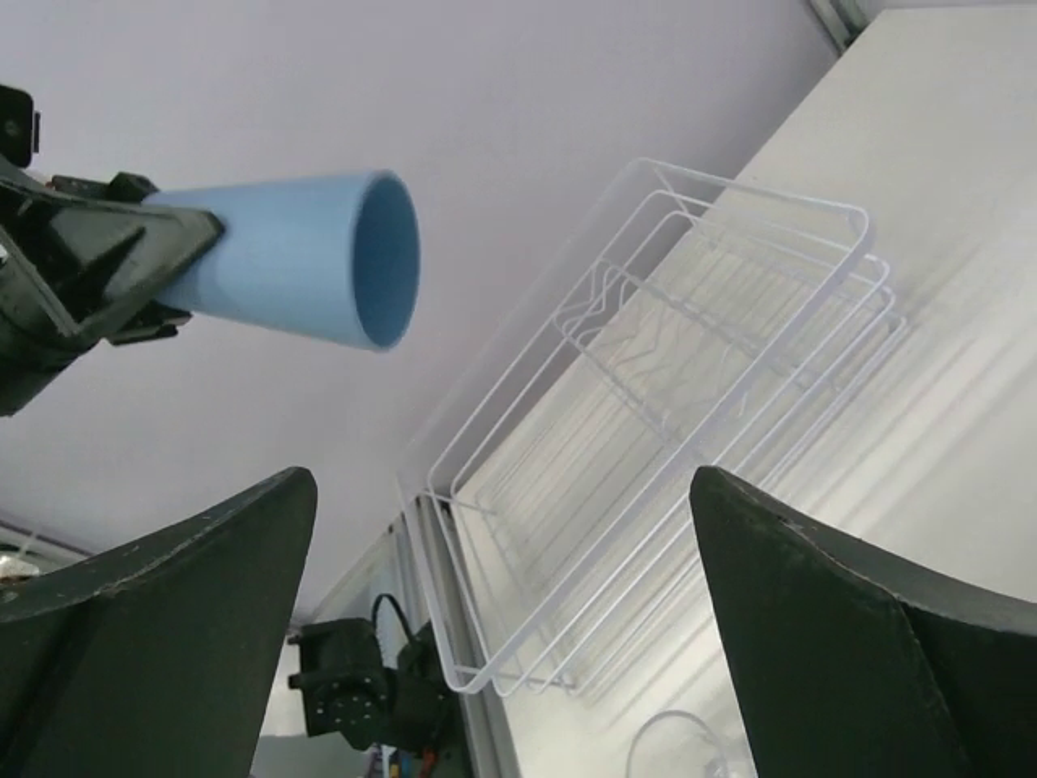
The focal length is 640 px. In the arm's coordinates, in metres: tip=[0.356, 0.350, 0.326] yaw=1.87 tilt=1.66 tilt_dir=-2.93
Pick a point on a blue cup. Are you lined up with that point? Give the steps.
Blue cup: at (315, 258)
Going straight down, the gripper lands at: (956, 776)
Gap right in the image ≈ -0.081 m
Gap up in the image ≈ 0.151 m
Image right, in the arm's axes = (cos(yaw), sin(yaw)) = (cos(1.87), sin(1.87)) = (-0.295, 0.956)
Image up, in the arm's axes = (-sin(yaw), cos(yaw)) = (-0.956, -0.295)
Move = gap right × image right + gap up × image up = -0.081 × (-0.295, 0.956) + 0.151 × (-0.956, -0.295) = (-0.120, -0.122) m
New position = tip + move = (0.356, 0.350) + (-0.120, -0.122) = (0.236, 0.228) m
Length of the move = √((-0.120)² + (-0.122)²) = 0.171 m
Lined up (within 0.02 m)? 0.171 ≥ 0.02, so no
